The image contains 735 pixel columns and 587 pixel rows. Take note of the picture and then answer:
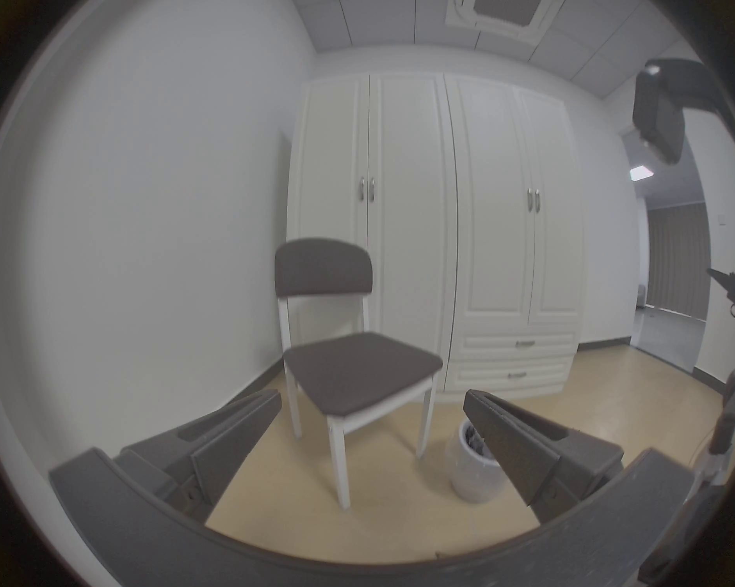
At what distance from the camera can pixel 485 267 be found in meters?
0.826

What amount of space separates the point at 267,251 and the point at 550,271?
5.023 ft

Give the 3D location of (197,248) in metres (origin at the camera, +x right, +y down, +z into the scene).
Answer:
(-0.665, -0.175, 0.641)

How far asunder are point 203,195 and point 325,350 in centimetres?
78.3

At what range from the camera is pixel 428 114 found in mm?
754

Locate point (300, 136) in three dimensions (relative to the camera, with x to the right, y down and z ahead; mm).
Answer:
(-344, -807, 850)

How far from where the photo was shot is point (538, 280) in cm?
79.2

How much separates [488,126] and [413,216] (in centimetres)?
63.7

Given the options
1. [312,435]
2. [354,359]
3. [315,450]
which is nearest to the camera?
[354,359]

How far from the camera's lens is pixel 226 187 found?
74.7cm

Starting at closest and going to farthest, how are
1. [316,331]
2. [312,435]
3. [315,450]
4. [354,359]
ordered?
[354,359]
[315,450]
[312,435]
[316,331]

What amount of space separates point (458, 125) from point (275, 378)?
1732mm

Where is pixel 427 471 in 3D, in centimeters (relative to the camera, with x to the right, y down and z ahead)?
(21.1, 63.0, 55.3)

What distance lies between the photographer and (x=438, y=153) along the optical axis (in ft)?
2.559

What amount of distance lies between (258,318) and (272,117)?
1243 mm

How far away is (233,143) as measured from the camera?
72.3 centimetres

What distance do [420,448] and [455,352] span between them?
1.513 ft

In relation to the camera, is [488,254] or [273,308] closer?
[488,254]

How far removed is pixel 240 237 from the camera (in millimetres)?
882

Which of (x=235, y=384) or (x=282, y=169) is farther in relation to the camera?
(x=282, y=169)

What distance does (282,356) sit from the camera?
4.168ft

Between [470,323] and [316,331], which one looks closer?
[470,323]

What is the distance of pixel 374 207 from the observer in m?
0.856
